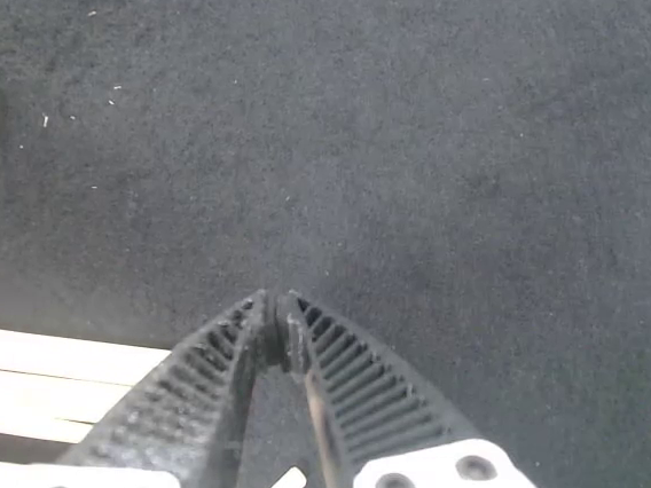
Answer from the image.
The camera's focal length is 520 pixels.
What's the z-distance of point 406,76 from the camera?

17.7cm

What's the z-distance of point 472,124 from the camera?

17.4cm

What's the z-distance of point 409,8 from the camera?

18.1cm

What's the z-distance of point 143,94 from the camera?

17.4cm

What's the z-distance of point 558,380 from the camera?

16.0cm

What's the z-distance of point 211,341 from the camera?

11.1cm

